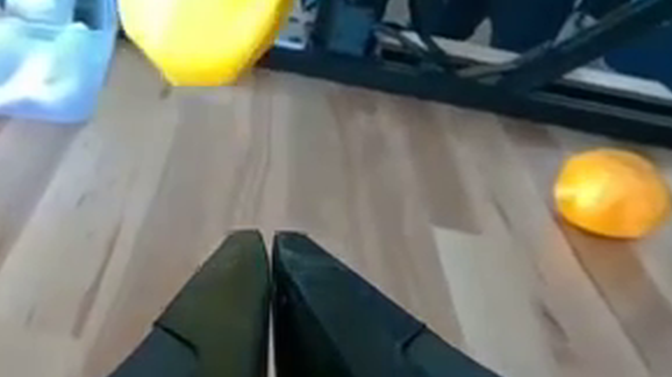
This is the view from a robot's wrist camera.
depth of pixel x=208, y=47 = 17.4 cm
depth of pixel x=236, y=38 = 17.4 cm
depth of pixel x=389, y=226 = 45.5 cm
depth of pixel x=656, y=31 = 63.0 cm
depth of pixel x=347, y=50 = 63.8 cm
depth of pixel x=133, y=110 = 49.8 cm
